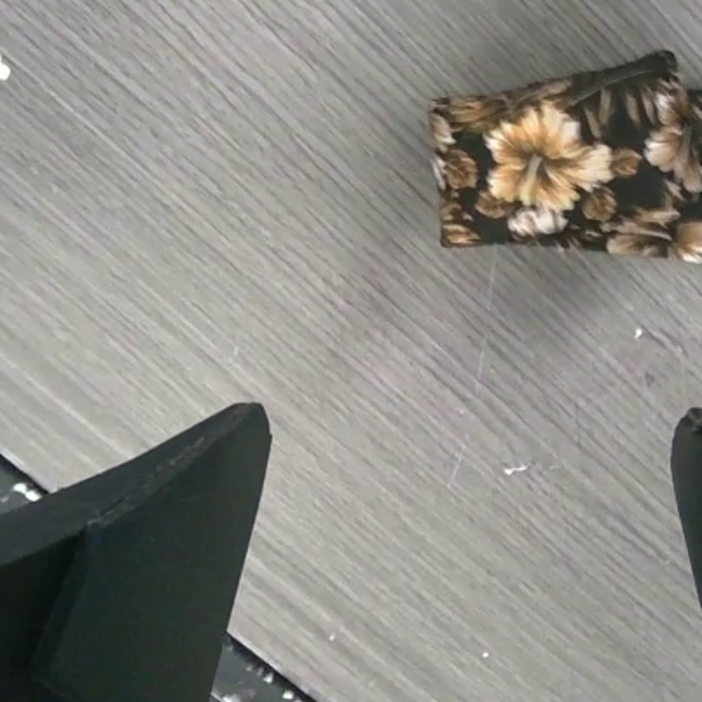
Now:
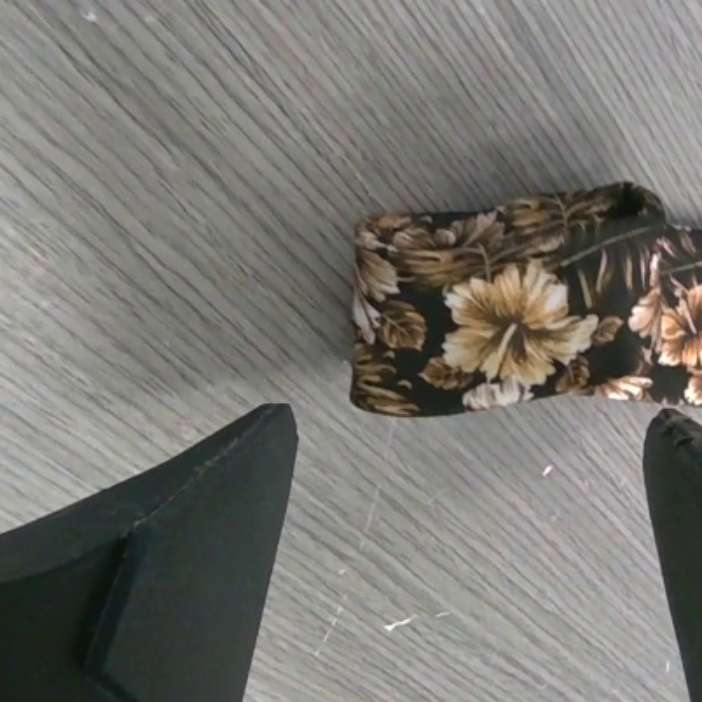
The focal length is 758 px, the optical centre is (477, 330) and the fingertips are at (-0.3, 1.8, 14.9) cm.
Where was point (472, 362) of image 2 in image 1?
[511, 192]
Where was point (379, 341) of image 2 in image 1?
[448, 185]
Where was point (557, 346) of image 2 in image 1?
[576, 173]
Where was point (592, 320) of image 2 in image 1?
[604, 150]
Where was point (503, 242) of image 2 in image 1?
[523, 91]
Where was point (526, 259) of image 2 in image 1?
[540, 101]
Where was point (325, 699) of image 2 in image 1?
[460, 533]
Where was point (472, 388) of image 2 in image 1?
[514, 215]
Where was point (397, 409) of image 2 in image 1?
[465, 240]
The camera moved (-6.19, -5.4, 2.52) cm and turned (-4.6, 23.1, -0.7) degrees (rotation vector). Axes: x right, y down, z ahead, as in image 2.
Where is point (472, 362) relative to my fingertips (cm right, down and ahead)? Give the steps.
Same point in image 1: (511, 192)
Lens distortion: small
Corrected for the turn = (511, 192) rotated by (4.6, -23.1, 0.7) degrees = (193, 114)
Shift in x = 193 - 472 = -279 px
Pixels from centre = 193 - 477 = -284 px
Depth = (focal length × move right - pixels from centre × move ahead) / shift = (758 × (-6.19) - (-284) × 2.52) / (-279) = (-4692.02 - (-715.68)) / (-279) = -3976.34 / (-279) = 14.3 cm
Right of the camera = (x - centre x) × depth / focal length = (472 - 477) × 14.3 / 758 = -0.1 cm
Down from the camera = (y - centre y) × depth / focal length = (362 - 330) × 14.3 / 758 = 0.6 cm
Offset = (right, down, depth) - fingertips = (-0.1, 0.6, 14.3) - (-0.3, 1.8, 14.9) = (0.2, -1.2, -0.6) cm
Between the fingers? maybe
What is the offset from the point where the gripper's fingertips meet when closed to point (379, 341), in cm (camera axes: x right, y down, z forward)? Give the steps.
Same point in image 1: (448, 185)
Lens distortion: small
Corrected for the turn = (448, 185) rotated by (4.6, -23.1, 0.7) degrees = (117, 98)
Shift in x = 117 - 379 = -262 px
Pixels from centre = 117 - 477 = -360 px
Depth = (focal length × move right - pixels from centre × move ahead) / shift = (758 × (-6.19) - (-360) × 2.52) / (-262) = (-4692.02 - (-907.2)) / (-262) = -3784.82 / (-262) = 14.4 cm
Right of the camera = (x - centre x) × depth / focal length = (379 - 477) × 14.4 / 758 = -1.9 cm
Down from the camera = (y - centre y) × depth / focal length = (341 - 330) × 14.4 / 758 = 0.2 cm
Offset = (right, down, depth) - fingertips = (-1.9, 0.2, 14.4) - (-0.3, 1.8, 14.9) = (-1.6, -1.6, -0.5) cm
Between the fingers? maybe
